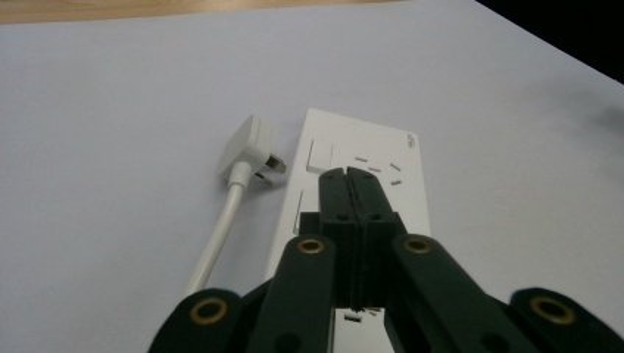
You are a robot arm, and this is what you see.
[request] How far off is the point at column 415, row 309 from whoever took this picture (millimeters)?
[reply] Close to 61 millimeters.
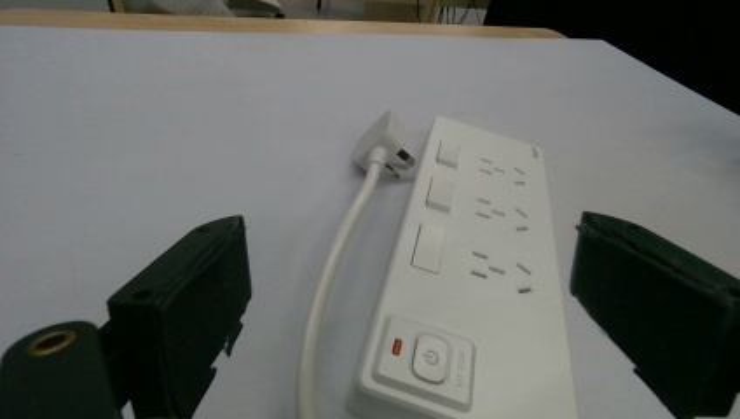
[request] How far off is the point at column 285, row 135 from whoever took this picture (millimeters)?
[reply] Close to 277 millimeters.
